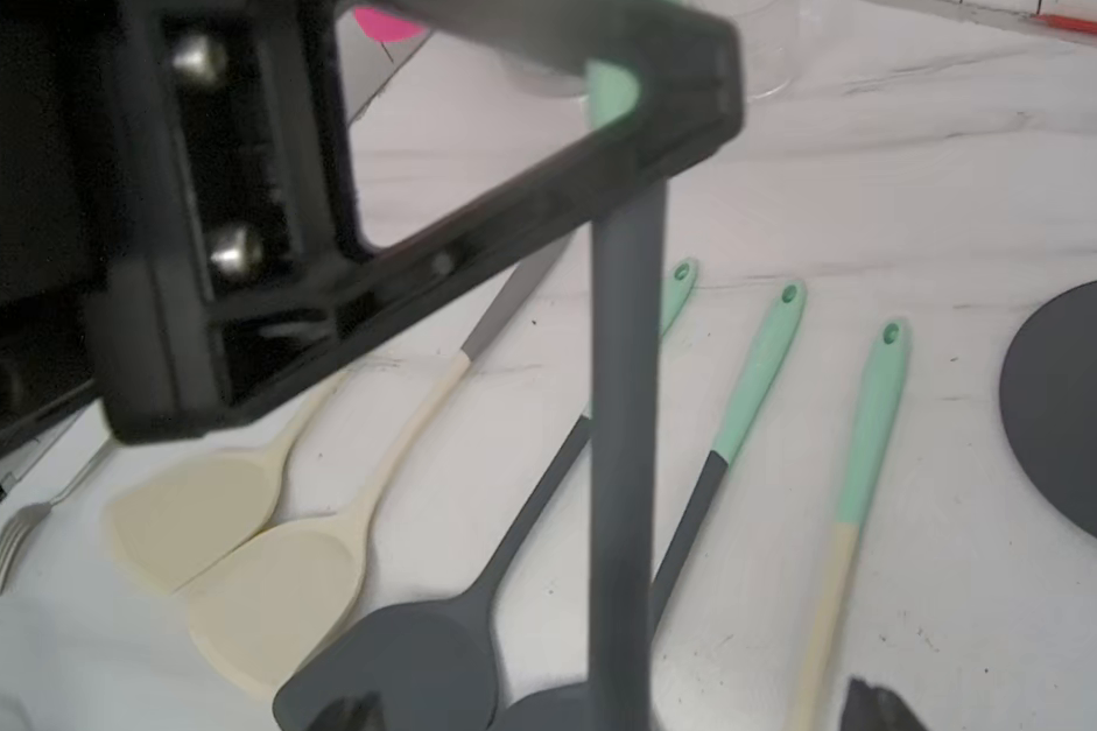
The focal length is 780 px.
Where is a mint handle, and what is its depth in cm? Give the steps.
Location: (779, 325)
Edges: (720, 455), (800, 283)
Size in the image = √((800 - 720)² + (455 - 283)²) = 190 px
Real size ≈ 10.8 cm
Depth = focal length × real size / size in the image = 780 × 10.8 / 190 = 44.3 cm
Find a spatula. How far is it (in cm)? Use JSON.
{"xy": [414, 655], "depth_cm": 39.7}
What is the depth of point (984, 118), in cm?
48.8
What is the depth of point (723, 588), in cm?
38.8
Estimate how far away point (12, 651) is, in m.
0.494
